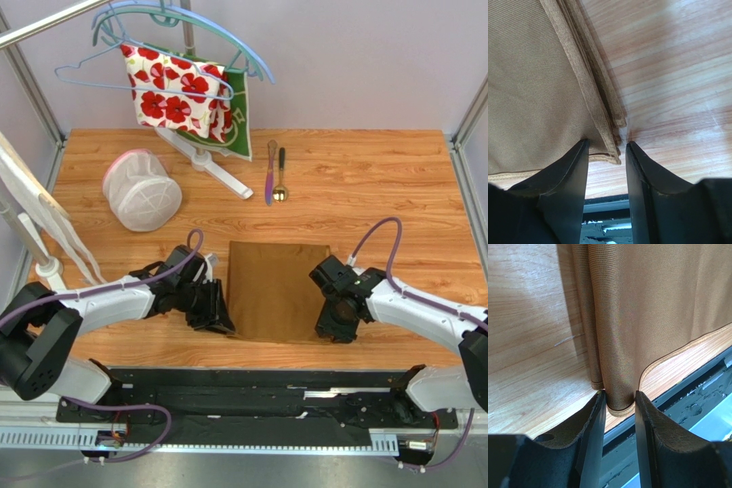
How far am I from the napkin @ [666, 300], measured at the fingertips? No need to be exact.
7 centimetres

